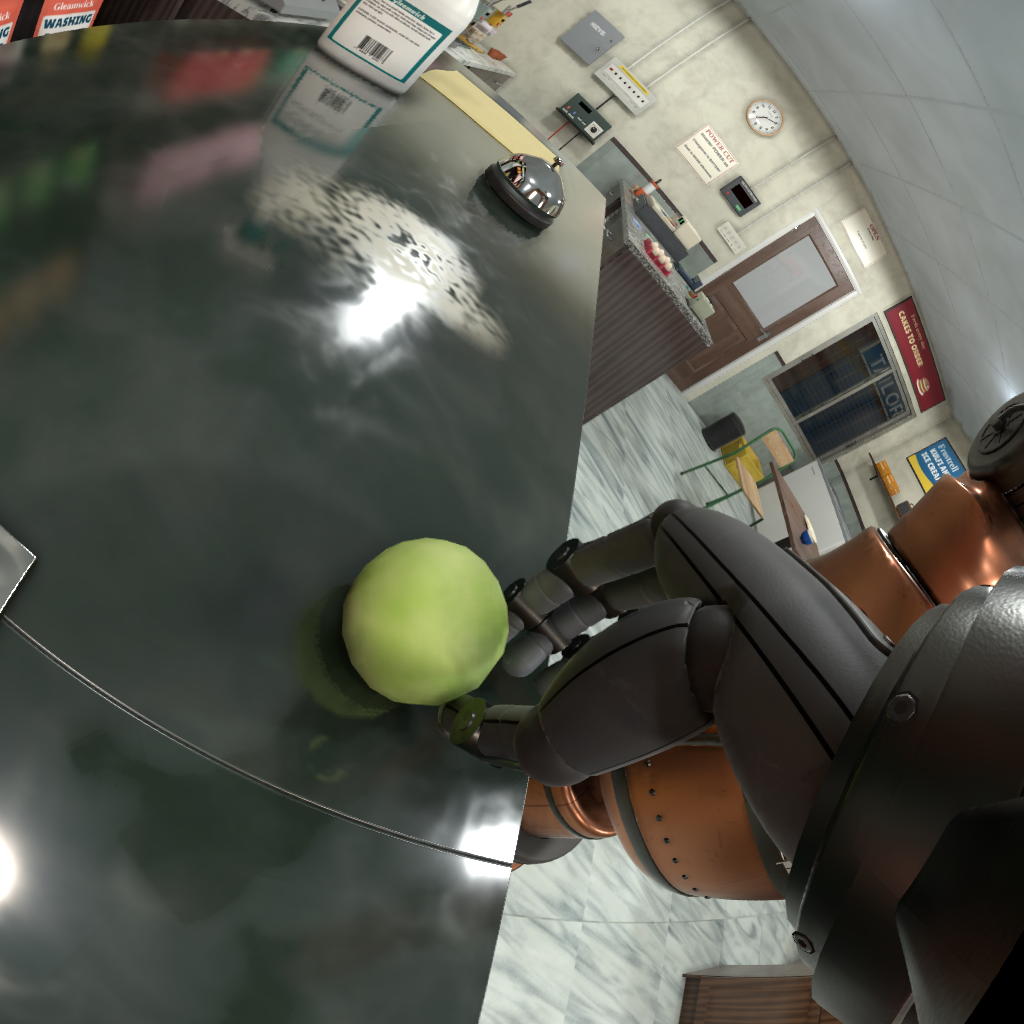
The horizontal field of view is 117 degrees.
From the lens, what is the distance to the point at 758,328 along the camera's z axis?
3918mm

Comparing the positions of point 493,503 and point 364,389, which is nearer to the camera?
point 364,389

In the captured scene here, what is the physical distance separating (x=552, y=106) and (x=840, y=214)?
8.032 feet

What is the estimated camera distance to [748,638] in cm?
6.7

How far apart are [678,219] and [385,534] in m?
3.258

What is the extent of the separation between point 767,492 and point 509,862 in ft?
17.236

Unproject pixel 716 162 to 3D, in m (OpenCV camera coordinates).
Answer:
(1.564, -2.673, 2.963)

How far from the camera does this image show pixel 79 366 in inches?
4.08

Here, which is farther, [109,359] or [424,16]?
[424,16]

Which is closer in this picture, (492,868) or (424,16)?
(492,868)

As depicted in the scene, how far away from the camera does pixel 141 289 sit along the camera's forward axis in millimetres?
126

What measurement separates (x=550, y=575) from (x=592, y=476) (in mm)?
2457

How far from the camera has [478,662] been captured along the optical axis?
0.122 m

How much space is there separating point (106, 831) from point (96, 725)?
0.025 m

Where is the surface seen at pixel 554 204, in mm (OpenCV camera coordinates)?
(39, -281, 399)

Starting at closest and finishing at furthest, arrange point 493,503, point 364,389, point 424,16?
1. point 364,389
2. point 493,503
3. point 424,16

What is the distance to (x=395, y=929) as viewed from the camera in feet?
0.342

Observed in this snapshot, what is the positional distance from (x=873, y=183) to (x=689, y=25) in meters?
1.791

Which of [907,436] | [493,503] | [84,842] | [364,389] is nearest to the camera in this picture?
[84,842]

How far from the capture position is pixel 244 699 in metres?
0.110

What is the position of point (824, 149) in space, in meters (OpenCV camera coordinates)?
(2.412, -2.798, 2.617)

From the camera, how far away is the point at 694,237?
255.1 cm

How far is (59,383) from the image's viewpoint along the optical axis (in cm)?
9.8
